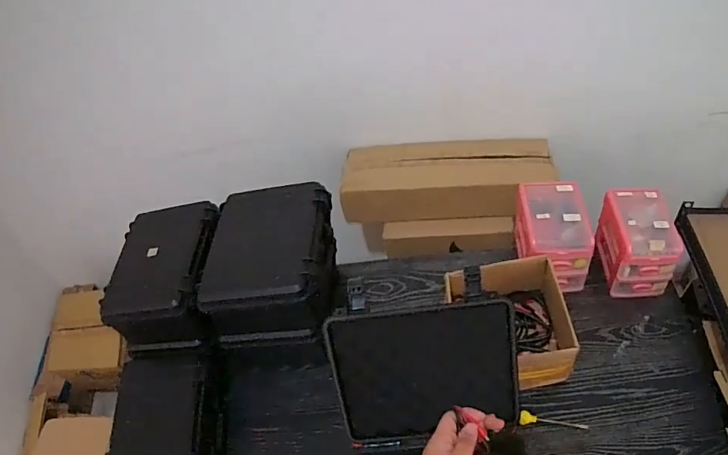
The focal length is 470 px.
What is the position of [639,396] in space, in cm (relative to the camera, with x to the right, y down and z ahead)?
(51.4, 31.3, 73.6)

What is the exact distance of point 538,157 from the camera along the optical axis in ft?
4.000

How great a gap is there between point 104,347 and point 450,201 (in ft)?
4.848

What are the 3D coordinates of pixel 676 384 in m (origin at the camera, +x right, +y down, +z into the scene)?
(0.608, 0.299, 0.738)

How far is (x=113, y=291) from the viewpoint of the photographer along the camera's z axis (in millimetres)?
866

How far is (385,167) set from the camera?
131.1cm

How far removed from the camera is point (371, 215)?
130.3 centimetres

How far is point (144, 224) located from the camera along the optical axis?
0.939m

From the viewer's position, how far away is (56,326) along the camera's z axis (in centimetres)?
176.0

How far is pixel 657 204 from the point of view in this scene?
0.848 m

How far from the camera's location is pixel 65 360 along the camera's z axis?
165.2 centimetres

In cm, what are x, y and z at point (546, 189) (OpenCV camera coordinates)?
(39.8, -9.0, 98.5)

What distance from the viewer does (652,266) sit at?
81.1 cm
